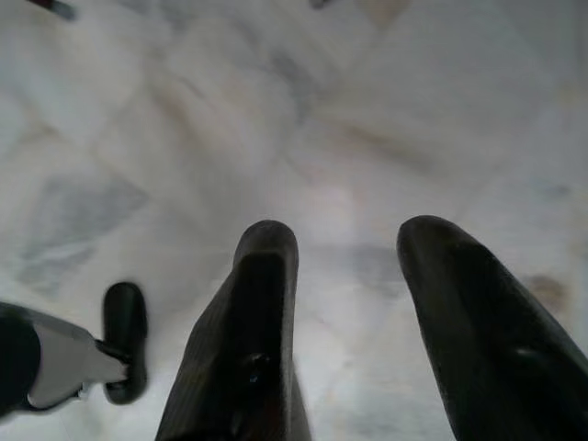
<question>Could you estimate how far point x=11, y=393 is from the camera in centimetres? Return JSON.</question>
<answer>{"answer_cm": 30.0}</answer>
<question>How far does the camera sit from point x=315, y=277 in centimetres? Return JSON.</question>
<answer>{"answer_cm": 64.6}</answer>
<question>How far do you reckon point x=130, y=311 is from point x=124, y=270 in centimetres? Return JSON.</question>
<answer>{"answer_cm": 7.4}</answer>
<question>How far apart, point to point, are point x=11, y=393 and point x=147, y=81 in centimetres? Return JSON.</question>
<answer>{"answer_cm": 53.4}</answer>
<question>How far from the camera would you say point x=130, y=311 is in centimetres? Return JSON.</question>
<answer>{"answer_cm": 61.0}</answer>
